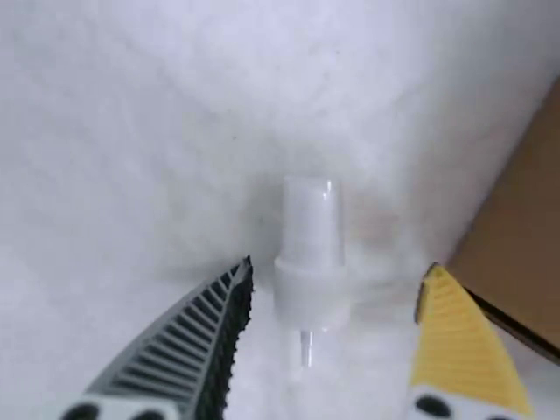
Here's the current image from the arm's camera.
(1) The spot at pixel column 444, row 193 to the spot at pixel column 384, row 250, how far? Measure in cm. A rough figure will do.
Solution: 3
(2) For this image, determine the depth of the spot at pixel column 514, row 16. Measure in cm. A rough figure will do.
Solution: 13
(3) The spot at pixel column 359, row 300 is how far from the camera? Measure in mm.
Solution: 136
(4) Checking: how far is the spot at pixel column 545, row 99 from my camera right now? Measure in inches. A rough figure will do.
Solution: 5
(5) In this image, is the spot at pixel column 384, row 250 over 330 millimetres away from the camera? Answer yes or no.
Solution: no
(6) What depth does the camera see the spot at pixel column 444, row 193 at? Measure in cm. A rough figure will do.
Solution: 14
